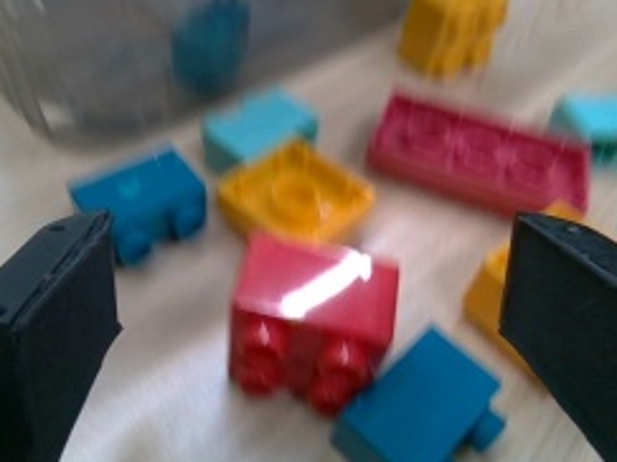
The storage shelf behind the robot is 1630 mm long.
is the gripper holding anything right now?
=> No, the jaws are open and not gripping anything.
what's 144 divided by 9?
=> 16
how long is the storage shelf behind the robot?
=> The storage shelf is 1630 mm long.
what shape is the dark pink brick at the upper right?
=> Long and rectangular
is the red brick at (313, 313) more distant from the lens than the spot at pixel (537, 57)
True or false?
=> False
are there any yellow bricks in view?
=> Yes, there are a few yellow bricks.
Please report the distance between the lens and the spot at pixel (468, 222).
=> Roughly 17.1 cm
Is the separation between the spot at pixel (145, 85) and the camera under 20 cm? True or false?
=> True
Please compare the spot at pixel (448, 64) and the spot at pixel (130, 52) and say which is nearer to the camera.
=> The spot at pixel (130, 52)
